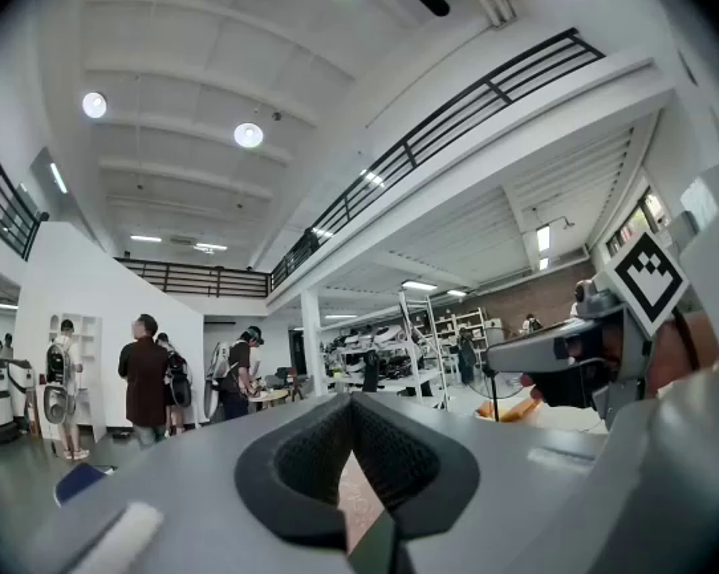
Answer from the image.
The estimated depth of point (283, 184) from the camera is 5386 millimetres.
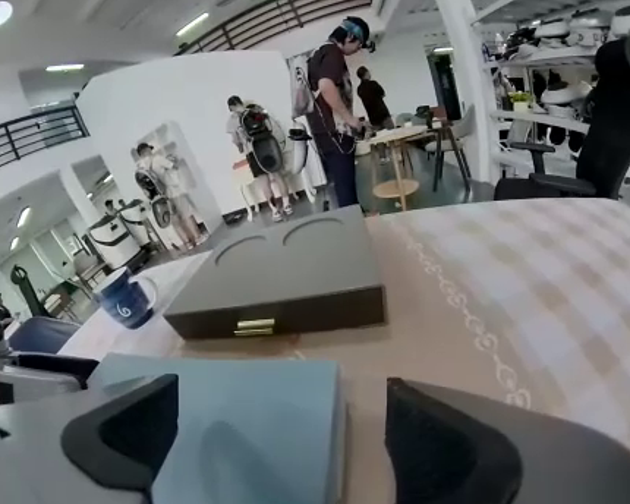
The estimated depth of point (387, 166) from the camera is 3506 millimetres.
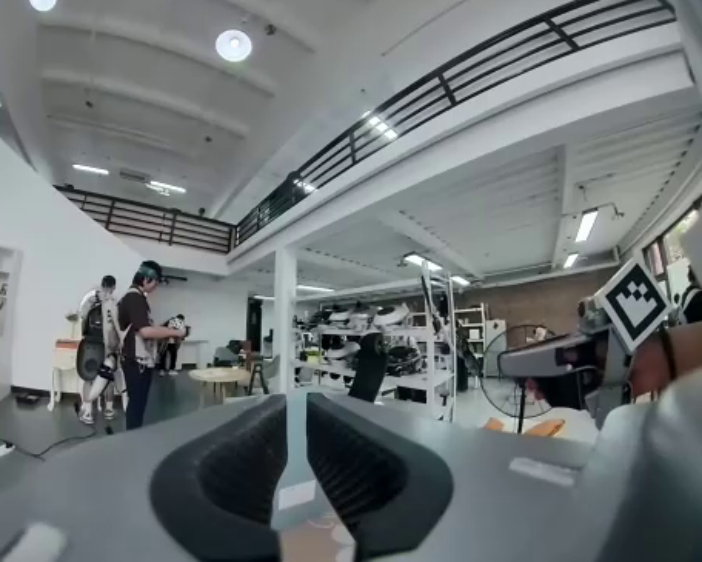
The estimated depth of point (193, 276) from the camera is 4829 millimetres.
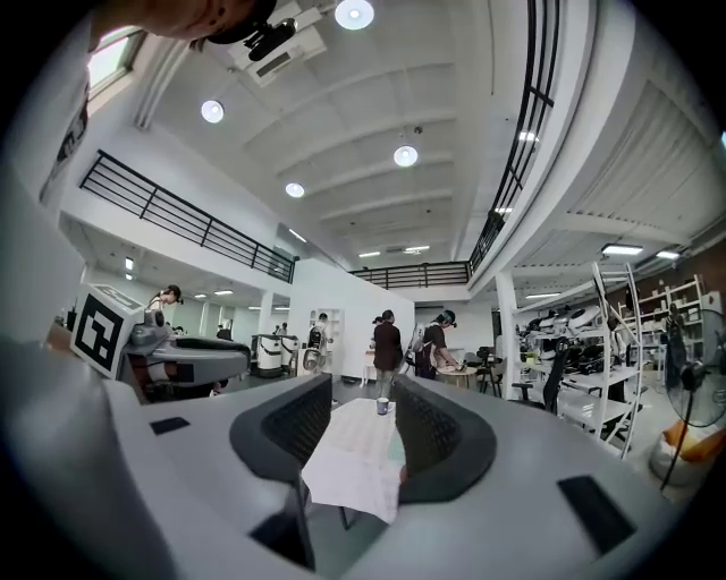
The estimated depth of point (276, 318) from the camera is 7312 millimetres.
